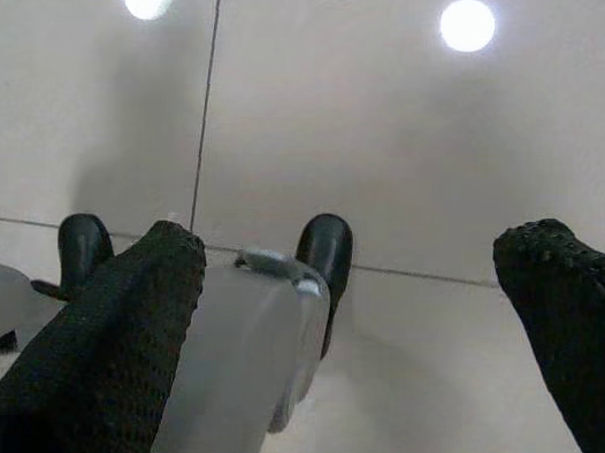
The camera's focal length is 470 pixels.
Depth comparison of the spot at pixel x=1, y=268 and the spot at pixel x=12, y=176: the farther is the spot at pixel x=12, y=176.
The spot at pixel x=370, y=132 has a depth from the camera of 578 mm.
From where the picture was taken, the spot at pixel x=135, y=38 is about 595 mm away.
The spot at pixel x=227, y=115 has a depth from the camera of 594 mm.
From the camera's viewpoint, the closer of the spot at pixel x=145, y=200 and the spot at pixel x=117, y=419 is the spot at pixel x=117, y=419.
